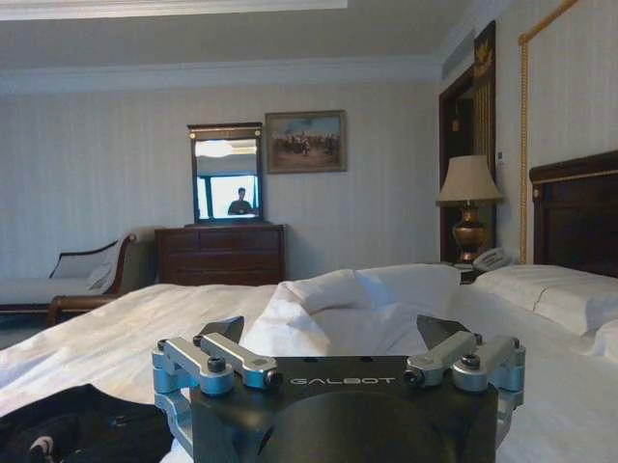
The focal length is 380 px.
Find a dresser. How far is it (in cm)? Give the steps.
Location: (209, 255)
Endpoints: (158, 254), (284, 254)
Apparent span = 284 - 158 = 126 px
Physical span ≈ 112.5 cm
Depth = focal length × physical span / apparent span = 380 × 112.5 / 126 = 339.3 cm
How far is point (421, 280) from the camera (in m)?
1.046
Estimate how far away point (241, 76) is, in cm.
376.1
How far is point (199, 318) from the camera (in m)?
1.297
